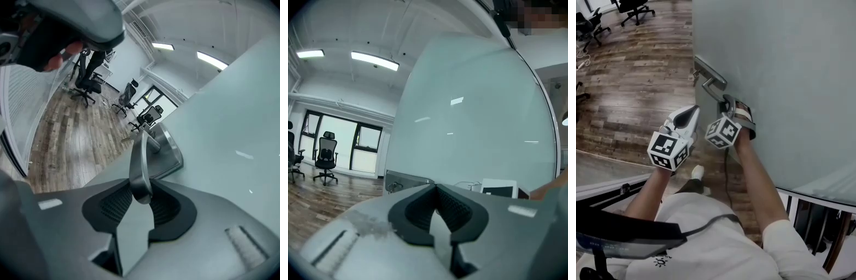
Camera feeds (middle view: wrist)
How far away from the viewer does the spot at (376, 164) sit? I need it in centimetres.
Approximately 224.2 centimetres.
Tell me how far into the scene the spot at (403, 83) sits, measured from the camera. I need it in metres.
Somewhere near 2.371 metres.
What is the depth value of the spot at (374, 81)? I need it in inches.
Maybe 86.4 inches.
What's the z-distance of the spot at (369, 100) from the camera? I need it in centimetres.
The camera is 215.8 centimetres from the spot at (369, 100).
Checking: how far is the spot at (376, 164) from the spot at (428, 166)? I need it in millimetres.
It comes to 2605 millimetres.
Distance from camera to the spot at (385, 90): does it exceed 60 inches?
yes
